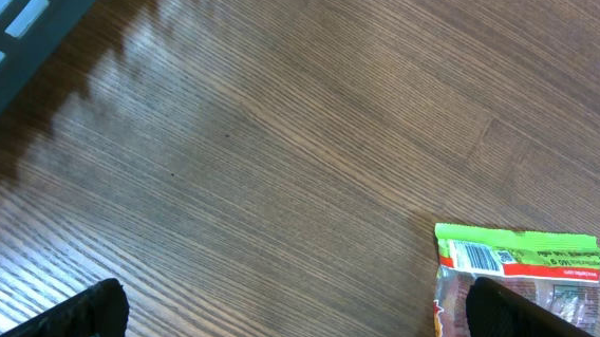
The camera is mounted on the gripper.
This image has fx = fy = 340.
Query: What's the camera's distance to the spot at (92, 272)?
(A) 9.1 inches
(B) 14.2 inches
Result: A
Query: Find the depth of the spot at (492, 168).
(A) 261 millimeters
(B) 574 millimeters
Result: A
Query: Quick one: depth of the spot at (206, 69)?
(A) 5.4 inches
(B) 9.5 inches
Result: B
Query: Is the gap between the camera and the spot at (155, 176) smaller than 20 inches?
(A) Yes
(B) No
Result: A
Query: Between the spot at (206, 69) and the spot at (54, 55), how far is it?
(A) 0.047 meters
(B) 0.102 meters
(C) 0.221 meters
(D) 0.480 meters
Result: B
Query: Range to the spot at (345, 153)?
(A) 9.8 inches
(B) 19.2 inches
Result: A
